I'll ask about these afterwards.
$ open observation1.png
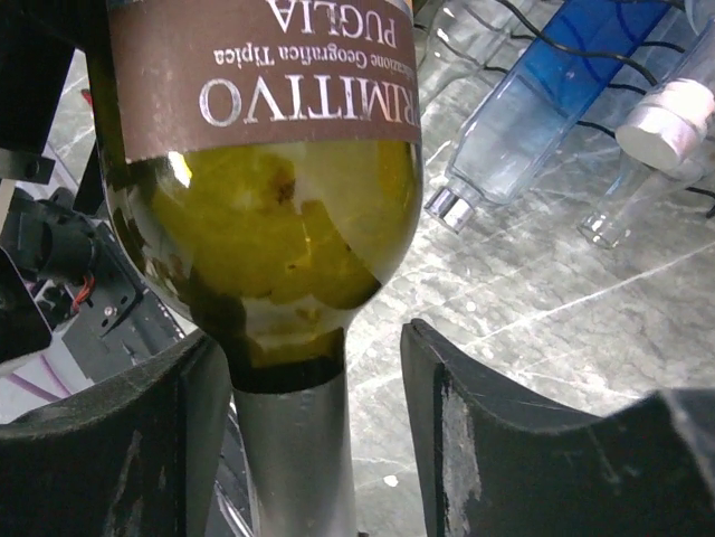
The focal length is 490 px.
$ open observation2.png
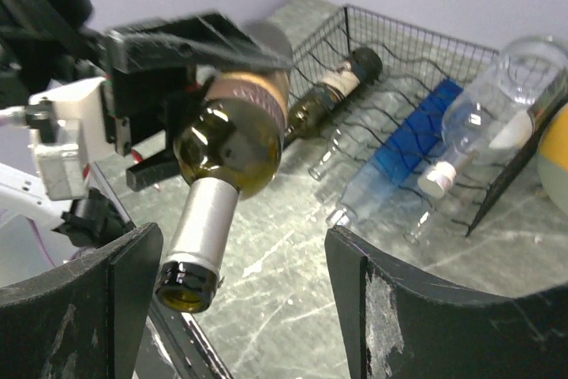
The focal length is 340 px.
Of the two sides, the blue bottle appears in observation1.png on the right.
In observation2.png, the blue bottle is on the right.
